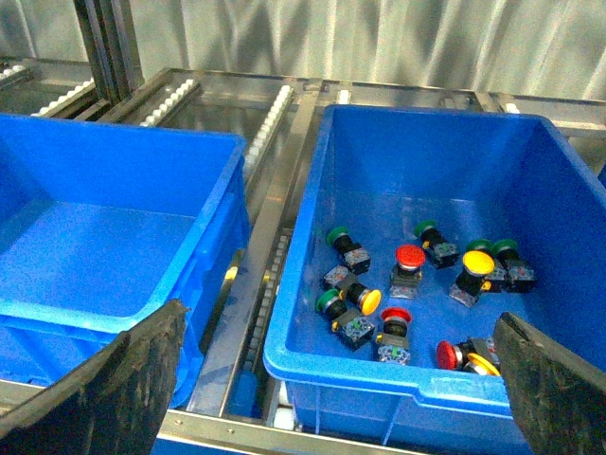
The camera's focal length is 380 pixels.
Query: Moving forward 100 millimetres along where it's aimed, does the hand stay short of the button crate at (298, 247)? Return a boolean.
Result: True
Query: Which side of the fingers is the button crate at (298, 247) on, and how far over? Roughly is fine.
Result: Left: 13 millimetres.
